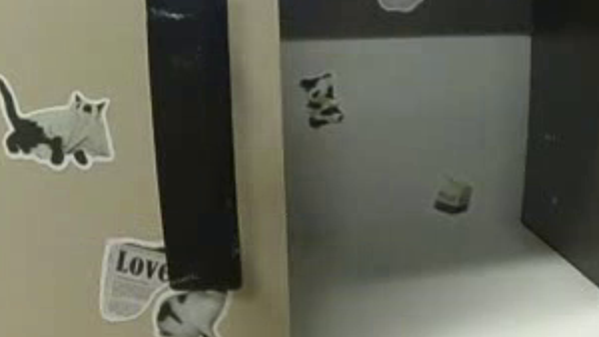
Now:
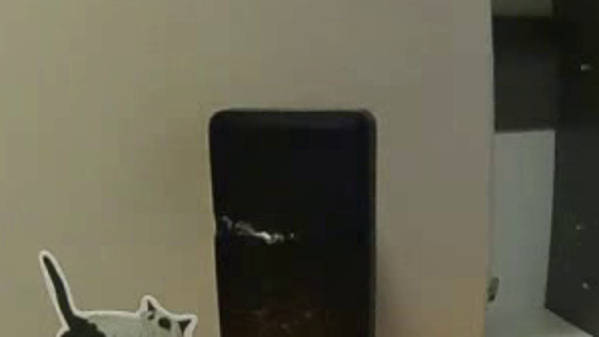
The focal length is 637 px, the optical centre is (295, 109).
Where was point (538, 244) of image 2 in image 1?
[515, 155]
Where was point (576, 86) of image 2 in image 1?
out of view
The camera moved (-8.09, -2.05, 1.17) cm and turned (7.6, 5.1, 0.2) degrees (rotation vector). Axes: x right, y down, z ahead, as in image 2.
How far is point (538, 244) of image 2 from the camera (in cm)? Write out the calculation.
Match in image 1: (515, 155)
Lens distortion: too large to triangulate
Estimated depth ≈ 59.6 cm
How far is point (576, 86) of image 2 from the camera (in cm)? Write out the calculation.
Match in image 1: out of view, so can't triangulate
Estimated depth ≈ 54.7 cm
